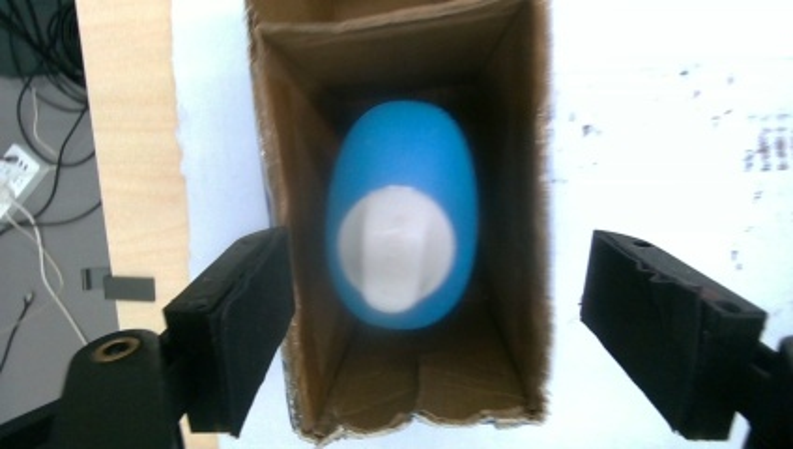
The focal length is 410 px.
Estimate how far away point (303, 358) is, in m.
0.14
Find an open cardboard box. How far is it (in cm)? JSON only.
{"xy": [528, 188], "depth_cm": 14.9}
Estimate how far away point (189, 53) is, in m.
0.30
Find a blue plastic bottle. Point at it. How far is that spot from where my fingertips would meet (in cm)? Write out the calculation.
Where the fingertips would meet: pixel (433, 248), depth ≈ 11.2 cm
Blue plastic bottle: pixel (403, 214), depth ≈ 11.1 cm
Forward = object depth − fingertip depth = 11.1 − 11.2 = -0.1 cm
Right of the fingertips ≈ -0.8 cm
Down from the fingertips ≈ -0.9 cm
Total distance = √(forward² + right² + down²) = √((-0.1)² + (-0.8)² + (-0.9)²) = 1.2 cm
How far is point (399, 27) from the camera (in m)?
0.14
